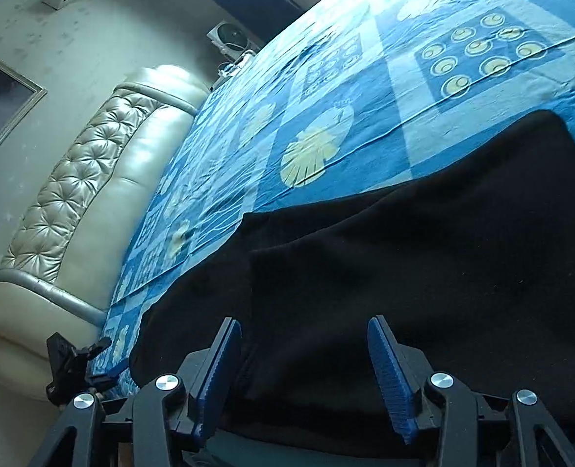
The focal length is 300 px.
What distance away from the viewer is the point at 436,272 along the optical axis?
0.133 meters

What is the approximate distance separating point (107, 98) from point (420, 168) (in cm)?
195.0

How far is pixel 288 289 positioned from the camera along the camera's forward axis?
21.1 centimetres

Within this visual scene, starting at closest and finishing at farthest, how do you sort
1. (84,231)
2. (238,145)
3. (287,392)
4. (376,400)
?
(376,400)
(287,392)
(238,145)
(84,231)

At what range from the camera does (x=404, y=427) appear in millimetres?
63

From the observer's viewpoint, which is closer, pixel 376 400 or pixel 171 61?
pixel 376 400

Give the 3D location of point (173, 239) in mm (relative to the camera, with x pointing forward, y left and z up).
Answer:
(664, 266, -13)

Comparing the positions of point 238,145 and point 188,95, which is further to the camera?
point 188,95

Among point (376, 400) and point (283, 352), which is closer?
point (376, 400)

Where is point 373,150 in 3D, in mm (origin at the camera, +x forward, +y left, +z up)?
(262, -79, 78)

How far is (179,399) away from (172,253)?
1.933ft

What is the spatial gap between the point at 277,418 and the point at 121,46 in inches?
95.26

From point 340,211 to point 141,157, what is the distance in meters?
1.370

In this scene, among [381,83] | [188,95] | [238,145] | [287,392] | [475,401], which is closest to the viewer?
[475,401]

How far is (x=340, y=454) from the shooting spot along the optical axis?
13.1 cm

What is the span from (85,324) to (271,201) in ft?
3.293

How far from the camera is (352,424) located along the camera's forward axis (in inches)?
5.14

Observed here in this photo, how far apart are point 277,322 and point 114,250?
113.1cm

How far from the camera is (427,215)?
146mm

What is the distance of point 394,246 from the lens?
6.30 inches

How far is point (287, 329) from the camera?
0.639ft

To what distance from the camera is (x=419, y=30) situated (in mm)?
307

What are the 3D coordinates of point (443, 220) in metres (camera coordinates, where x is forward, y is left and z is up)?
(0.138, -0.079, 0.008)
